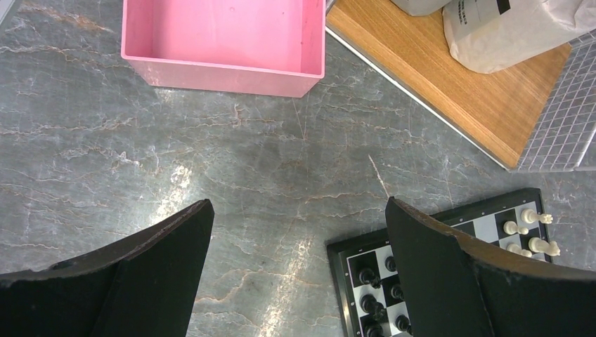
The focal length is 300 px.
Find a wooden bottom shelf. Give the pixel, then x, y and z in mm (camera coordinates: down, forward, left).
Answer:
(450, 77), at (-106, 349, -170)

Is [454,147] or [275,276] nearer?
[275,276]

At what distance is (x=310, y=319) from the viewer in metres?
0.317

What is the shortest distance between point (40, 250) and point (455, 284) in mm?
322

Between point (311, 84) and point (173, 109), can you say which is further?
point (173, 109)

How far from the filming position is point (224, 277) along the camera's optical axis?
11.64 inches

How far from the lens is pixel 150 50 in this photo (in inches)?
10.85

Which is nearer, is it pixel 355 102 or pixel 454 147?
pixel 355 102

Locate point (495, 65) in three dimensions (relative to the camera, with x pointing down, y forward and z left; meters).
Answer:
(-0.114, 0.330, -0.212)

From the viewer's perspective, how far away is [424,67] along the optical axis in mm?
340

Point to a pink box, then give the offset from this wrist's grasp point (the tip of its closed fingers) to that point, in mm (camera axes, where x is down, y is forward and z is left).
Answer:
(225, 42), offset (-144, 148, 75)

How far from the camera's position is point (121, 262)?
0.074 metres

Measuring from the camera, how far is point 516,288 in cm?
6.0

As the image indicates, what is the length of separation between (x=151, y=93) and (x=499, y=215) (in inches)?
15.92

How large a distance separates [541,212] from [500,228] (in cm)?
6.7

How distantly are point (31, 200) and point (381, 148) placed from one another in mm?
335

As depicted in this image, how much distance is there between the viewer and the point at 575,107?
1.131 feet

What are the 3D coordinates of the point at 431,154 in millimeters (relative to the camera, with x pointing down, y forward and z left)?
(-18, 356, -152)

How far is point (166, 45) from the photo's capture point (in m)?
0.284
